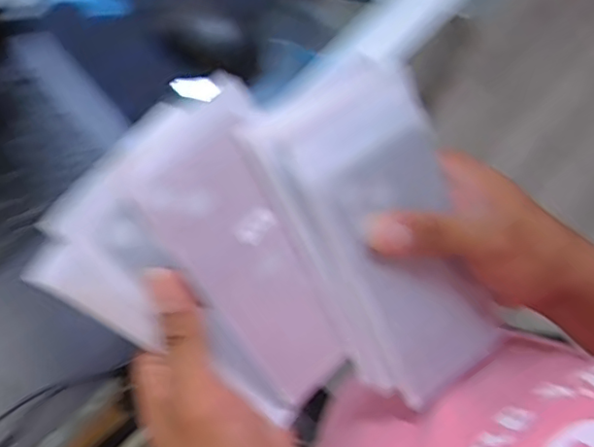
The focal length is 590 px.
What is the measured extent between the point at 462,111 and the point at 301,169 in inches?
62.94

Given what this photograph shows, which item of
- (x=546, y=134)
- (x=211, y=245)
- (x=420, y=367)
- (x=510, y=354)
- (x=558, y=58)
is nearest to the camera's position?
(x=211, y=245)

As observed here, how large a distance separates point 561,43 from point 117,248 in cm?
141.0

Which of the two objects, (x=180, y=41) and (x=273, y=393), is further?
(x=180, y=41)

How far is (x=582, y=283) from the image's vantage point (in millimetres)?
322

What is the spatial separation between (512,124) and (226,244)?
1593 mm

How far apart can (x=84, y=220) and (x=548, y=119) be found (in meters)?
1.607

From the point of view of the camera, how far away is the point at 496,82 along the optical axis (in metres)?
1.606

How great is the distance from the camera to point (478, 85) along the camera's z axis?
1.636 m

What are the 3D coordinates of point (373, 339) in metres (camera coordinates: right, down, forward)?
(0.042, 0.063, 0.321)

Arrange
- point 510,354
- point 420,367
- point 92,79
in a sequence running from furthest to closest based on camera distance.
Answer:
1. point 92,79
2. point 510,354
3. point 420,367

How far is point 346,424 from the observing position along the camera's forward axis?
0.419 m

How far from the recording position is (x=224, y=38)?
432mm

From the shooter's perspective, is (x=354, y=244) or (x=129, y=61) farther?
(x=129, y=61)

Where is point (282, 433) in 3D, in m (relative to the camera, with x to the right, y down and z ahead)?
(-0.007, 0.110, 0.308)

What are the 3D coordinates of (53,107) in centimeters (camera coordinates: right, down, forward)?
(-17.2, -8.2, 41.5)

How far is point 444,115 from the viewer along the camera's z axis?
1.791 metres

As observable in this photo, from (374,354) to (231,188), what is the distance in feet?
0.399

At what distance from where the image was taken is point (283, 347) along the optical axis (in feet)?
1.029

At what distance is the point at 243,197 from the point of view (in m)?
0.291

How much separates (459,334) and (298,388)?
0.324 feet

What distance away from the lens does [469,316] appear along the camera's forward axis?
34.1cm

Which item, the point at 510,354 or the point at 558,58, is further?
the point at 558,58
